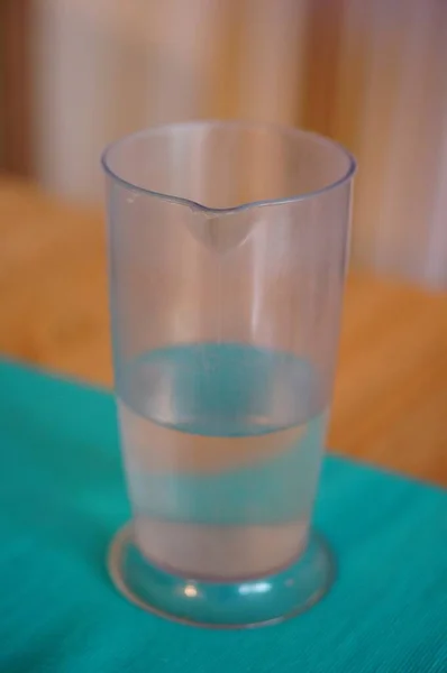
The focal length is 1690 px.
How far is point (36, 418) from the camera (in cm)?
72.9
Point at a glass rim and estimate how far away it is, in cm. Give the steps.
Location: (229, 125)
Edge pixels: (101, 160), (355, 165)
Span in the image = √((355 − 101)² + (165 − 160)²) = 254 px
Actual span ≈ 9.1 cm
Distance = focal length × actual span / span in the image = 1690 × 9.1 / 254 = 60.5 cm
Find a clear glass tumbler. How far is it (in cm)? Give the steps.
Location: (224, 360)
Edge pixels: (219, 625), (228, 122)
Span in the image = √((228 − 219)² + (625 − 122)²) = 503 px
Actual span ≈ 17.8 cm
Distance = focal length × actual span / span in the image = 1690 × 17.8 / 503 = 59.8 cm
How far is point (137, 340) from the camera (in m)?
0.597
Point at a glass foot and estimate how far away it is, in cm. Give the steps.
Location: (220, 593)
Edge pixels: (115, 582), (326, 591)
Span in the image = √((326 − 115)² + (591 − 582)²) = 211 px
Actual span ≈ 7.7 cm
Distance = focal length × actual span / span in the image = 1690 × 7.7 / 211 = 61.7 cm
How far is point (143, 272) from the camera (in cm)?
58.3
